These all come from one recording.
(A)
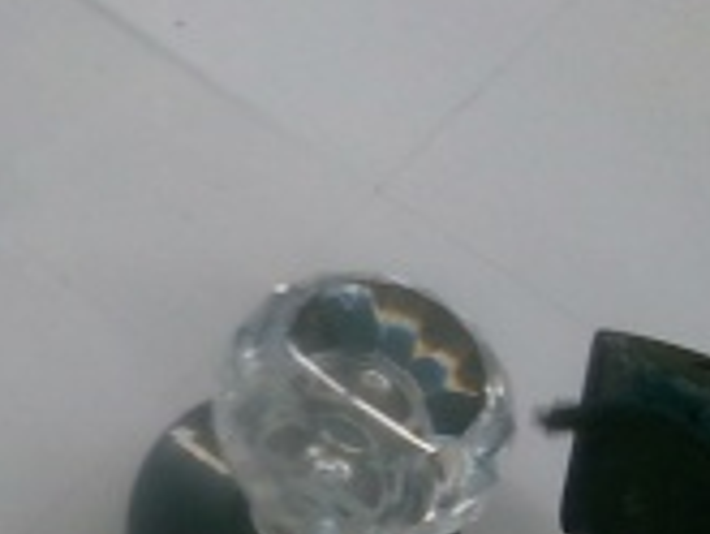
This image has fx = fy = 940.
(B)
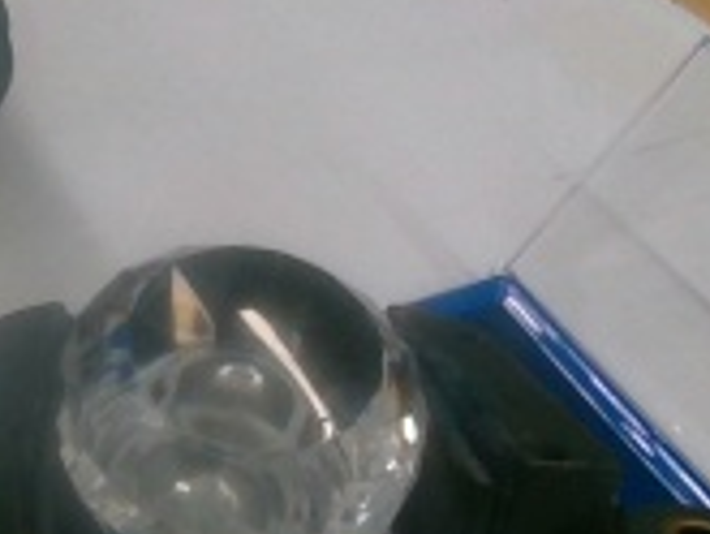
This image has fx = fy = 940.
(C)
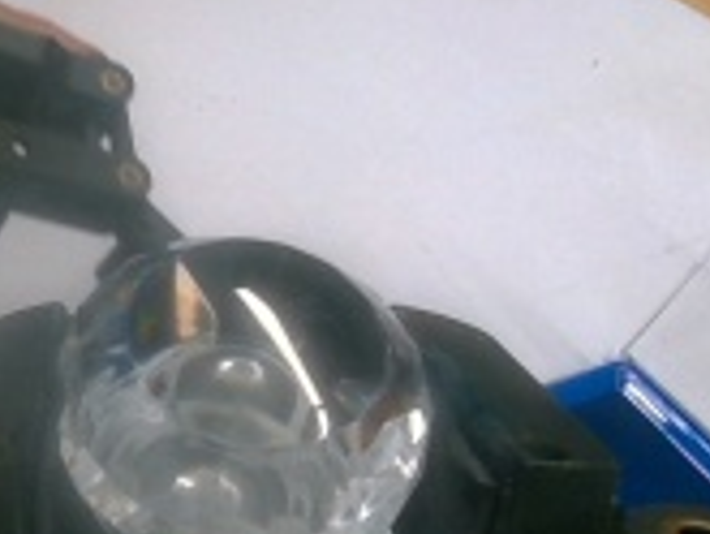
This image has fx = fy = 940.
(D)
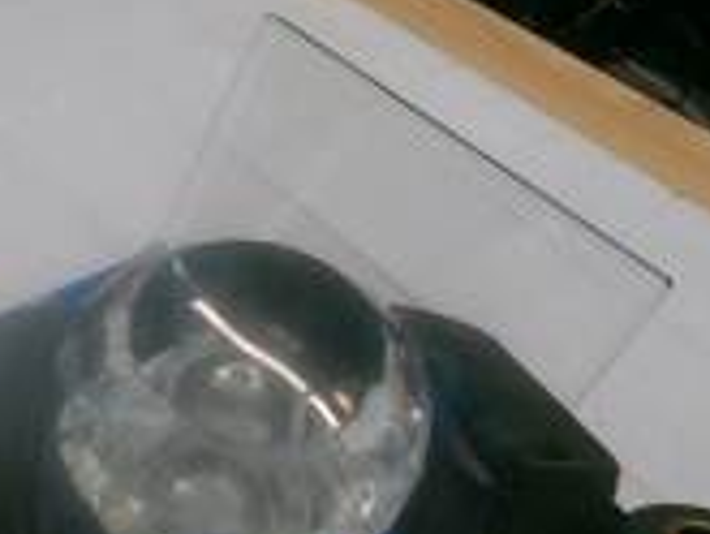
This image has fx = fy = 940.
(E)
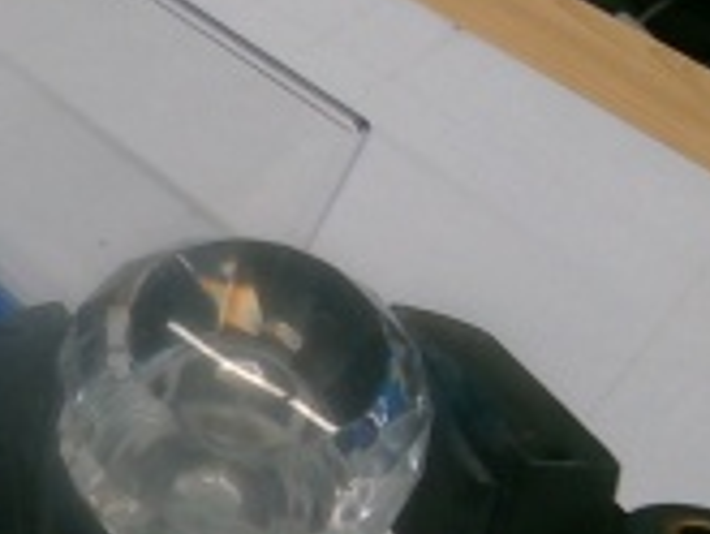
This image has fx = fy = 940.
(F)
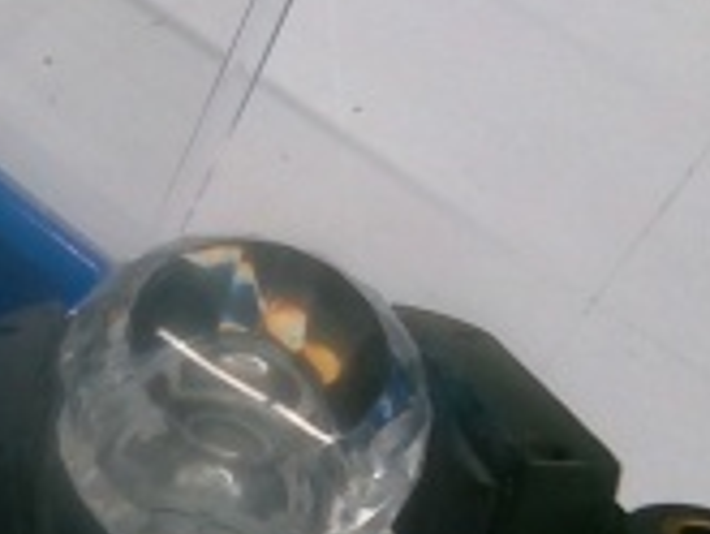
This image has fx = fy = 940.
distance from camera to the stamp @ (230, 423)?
8.2 cm

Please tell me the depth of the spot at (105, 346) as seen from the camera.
8.3 cm

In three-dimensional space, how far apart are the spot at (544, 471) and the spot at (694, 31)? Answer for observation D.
206.2 cm

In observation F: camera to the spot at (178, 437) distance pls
8.1 cm

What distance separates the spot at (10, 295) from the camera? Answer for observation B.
27.0 cm

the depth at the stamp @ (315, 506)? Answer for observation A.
10.3 cm

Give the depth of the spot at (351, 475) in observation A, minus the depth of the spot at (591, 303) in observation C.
-23.3 cm

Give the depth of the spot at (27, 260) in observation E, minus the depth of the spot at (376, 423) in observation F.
16.2 cm

